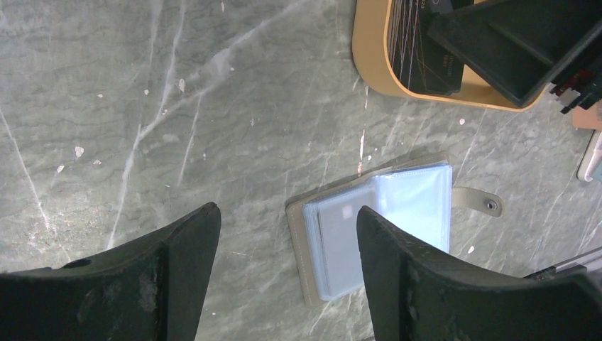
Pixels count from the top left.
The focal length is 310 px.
Depth to the point at 96,246, please. Give it in centimeters.
18.5 centimeters
Depth to the point at 466,246, please. Give it in centimeters.
35.3 centimeters
Depth to the point at 352,126, please. Give it in centimeters.
24.3 centimeters
Depth to the point at 598,183, please. Give it in centimeters.
46.1 centimeters
Depth to the point at 304,222, please. Give it in centimeters.
24.0 centimeters
Depth to the point at 514,101, please. Give it in centimeters.
16.7 centimeters
